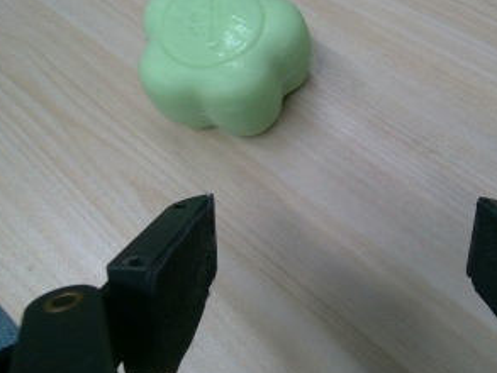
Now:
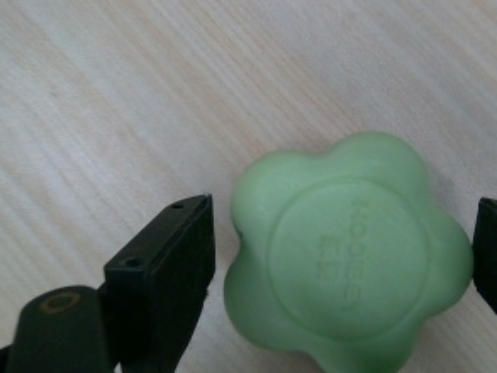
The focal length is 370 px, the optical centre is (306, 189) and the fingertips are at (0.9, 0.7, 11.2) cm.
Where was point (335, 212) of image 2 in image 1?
[199, 0]
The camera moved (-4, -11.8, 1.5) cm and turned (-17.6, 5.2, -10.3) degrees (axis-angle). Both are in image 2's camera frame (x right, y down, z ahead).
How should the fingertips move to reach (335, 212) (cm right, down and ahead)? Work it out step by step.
Same point in image 1: (199, 0)
Lens distortion: small
With the camera's turn undone = (199, 0) rotated by (17.6, -5.2, 10.3) degrees = (186, -214)
Shift in y = -214 − 212 = -426 px
Pixels from centre = -214 − 189 = -403 px
Depth = (focal length × move down − pixels from centre × move ahead) ÷ shift = (370 × (-11.8) − (-403) × 1.5) ÷ (-426) = (-4366 − (-604.5)) ÷ (-426) = -3761.5 ÷ (-426) = 8.8 cm
Right of the camera = (x − centre x) × depth ÷ focal length = (335 − 306) × 8.8 ÷ 370 = 0.7 cm
Down from the camera = (y − centre y) × depth ÷ focal length = (212 − 189) × 8.8 ÷ 370 = 0.5 cm
From the fingertips = (right, down, depth) − fingertips = (0.7, 0.5, 8.8) − (0.9, 0.7, 11.2) = (-0.2, -0.2, -2.4) cm
Would the fingertips close on that exact spot? yes
